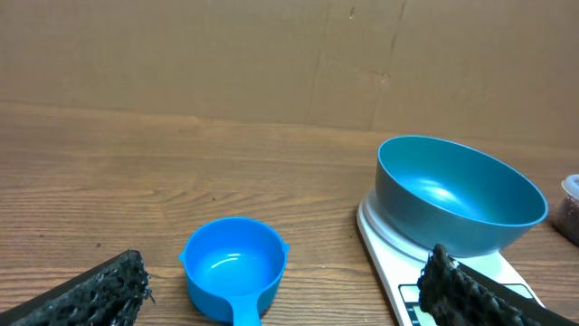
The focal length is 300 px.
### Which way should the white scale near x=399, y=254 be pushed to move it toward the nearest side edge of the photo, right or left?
right

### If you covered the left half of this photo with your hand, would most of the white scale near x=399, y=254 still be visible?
yes

